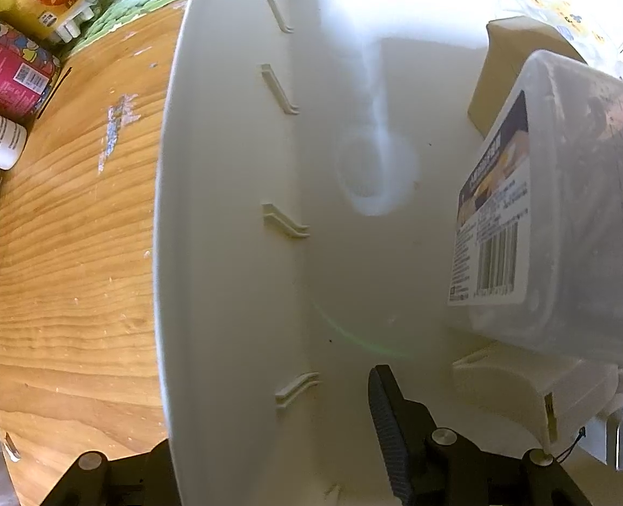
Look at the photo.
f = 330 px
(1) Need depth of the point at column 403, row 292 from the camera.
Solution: 13 cm.
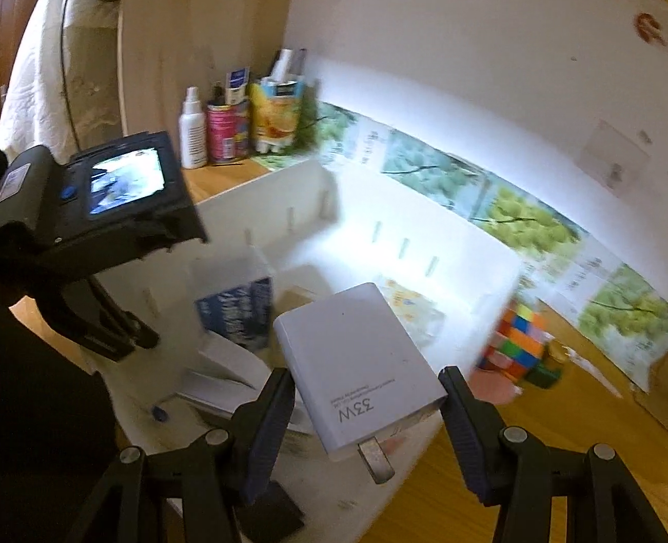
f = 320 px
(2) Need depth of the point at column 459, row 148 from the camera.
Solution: 38 cm.
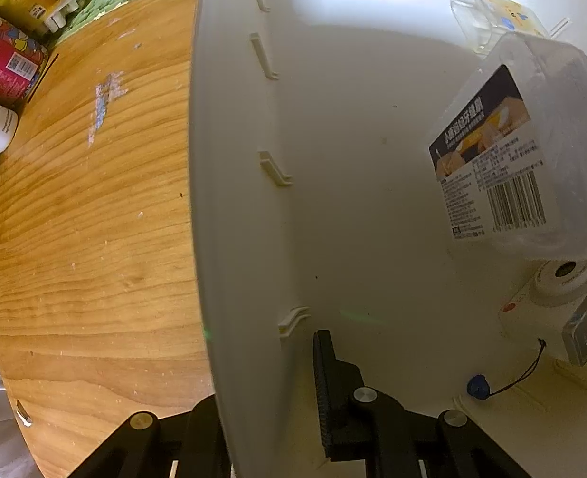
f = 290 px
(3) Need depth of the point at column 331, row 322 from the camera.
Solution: 12 cm.
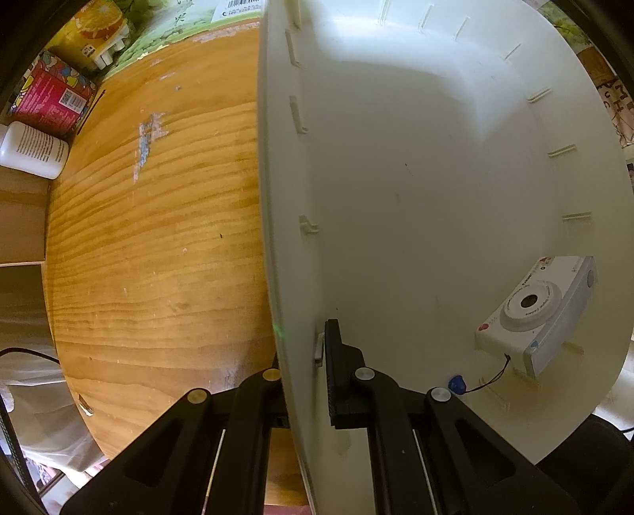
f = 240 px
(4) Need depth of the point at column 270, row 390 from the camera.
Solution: 7 cm.
